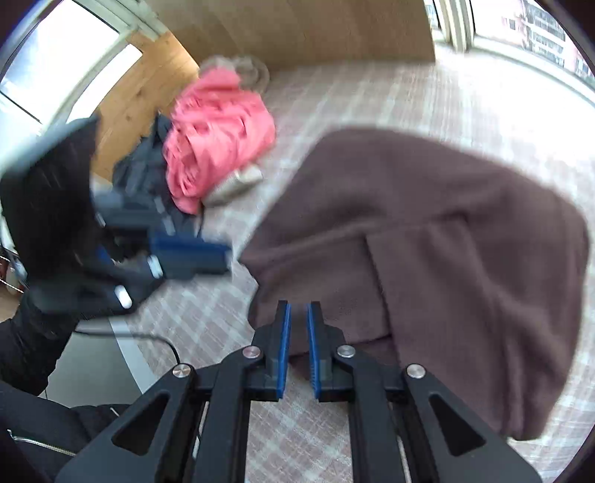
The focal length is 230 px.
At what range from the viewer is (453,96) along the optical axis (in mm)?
175

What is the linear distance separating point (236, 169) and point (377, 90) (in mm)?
207

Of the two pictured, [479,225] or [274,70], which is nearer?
[479,225]

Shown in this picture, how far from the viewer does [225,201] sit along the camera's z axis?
27.8 centimetres

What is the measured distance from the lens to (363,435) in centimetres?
4.2

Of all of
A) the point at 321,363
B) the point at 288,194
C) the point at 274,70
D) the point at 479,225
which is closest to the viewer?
the point at 321,363

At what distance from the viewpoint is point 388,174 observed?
0.549 ft

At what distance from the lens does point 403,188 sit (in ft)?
0.528

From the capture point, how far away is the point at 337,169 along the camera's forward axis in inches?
7.29

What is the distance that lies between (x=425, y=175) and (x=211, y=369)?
0.192 m

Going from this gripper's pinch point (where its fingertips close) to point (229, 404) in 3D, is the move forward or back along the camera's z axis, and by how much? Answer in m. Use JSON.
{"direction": "back", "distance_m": 0.076}

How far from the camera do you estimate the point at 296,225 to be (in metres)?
0.184

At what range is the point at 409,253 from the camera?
0.495ft

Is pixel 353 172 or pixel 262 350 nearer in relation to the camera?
pixel 262 350

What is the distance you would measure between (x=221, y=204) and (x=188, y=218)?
0.186ft

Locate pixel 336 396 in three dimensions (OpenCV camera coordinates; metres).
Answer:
(0.013, 0.049, 0.065)

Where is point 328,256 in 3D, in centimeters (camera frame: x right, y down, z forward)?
(2.3, 0.4, 16.7)

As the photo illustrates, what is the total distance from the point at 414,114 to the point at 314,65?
0.218 meters

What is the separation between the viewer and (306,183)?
0.637 feet

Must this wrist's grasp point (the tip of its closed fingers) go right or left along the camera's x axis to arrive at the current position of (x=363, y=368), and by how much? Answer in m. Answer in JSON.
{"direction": "right", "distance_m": 0.022}

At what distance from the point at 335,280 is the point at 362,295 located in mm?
22

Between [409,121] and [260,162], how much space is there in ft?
0.609

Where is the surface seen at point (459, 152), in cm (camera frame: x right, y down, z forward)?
(14.3, -8.6, 15.1)

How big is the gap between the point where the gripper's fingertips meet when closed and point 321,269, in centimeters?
4.7

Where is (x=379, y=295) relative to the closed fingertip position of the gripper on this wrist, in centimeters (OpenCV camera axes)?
(5.5, -0.6, 2.0)

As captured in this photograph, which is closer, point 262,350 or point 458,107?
point 262,350

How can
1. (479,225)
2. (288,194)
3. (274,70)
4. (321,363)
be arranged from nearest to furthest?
(321,363)
(479,225)
(288,194)
(274,70)
